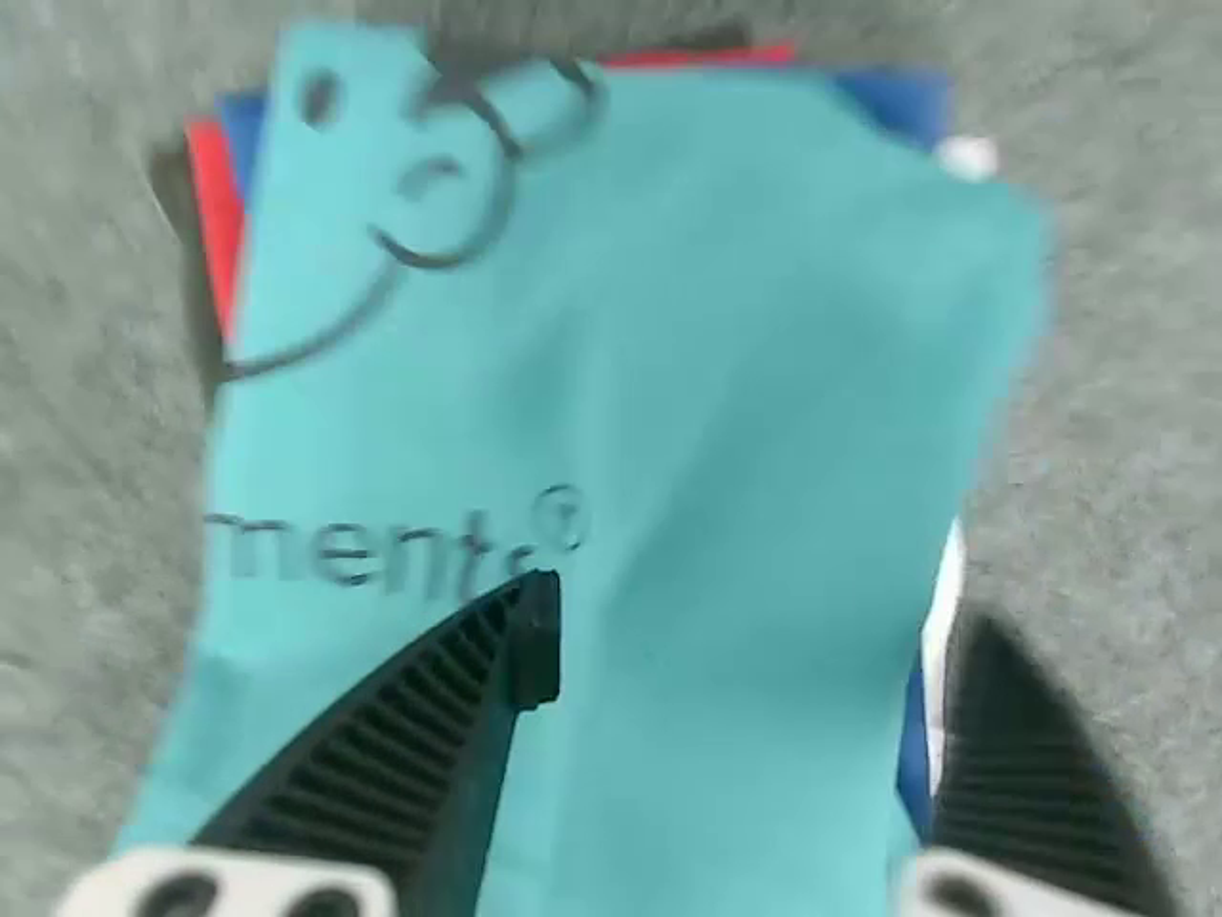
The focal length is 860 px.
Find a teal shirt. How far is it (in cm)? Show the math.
Location: (697, 381)
Edge pixels: (218, 413), (938, 558)
Span in pixels = √((938 - 218)² + (558 - 413)²) = 734 px
True span ≈ 14.1 cm
Depth = focal length · true span / span in pixels = 860 · 14.1 / 734 = 16.5 cm
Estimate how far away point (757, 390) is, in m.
0.16
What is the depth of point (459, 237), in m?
0.17
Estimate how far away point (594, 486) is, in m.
0.17
